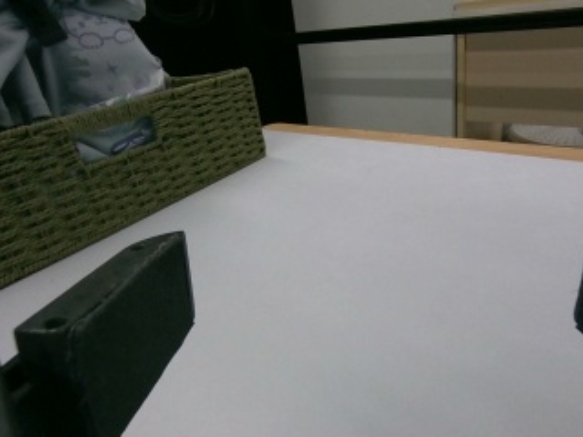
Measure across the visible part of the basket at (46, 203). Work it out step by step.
Actual size: about 11.5 cm
Opposite edges: (69, 118), (124, 227)
Apparent size = sqrt((124 - 69)^2 + (227 - 118)^2) = 122 px
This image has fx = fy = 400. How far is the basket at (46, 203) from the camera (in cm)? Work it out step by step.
Depth = focal length * actual size / apparent size = 400 * 11.5 / 122 = 37.7 cm
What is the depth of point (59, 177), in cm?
35.6
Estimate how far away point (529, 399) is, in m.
0.19
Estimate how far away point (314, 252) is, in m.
0.33
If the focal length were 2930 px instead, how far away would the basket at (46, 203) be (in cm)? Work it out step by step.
Depth = focal length * actual size / apparent size = 2930 * 11.5 / 122 = 276.2 cm
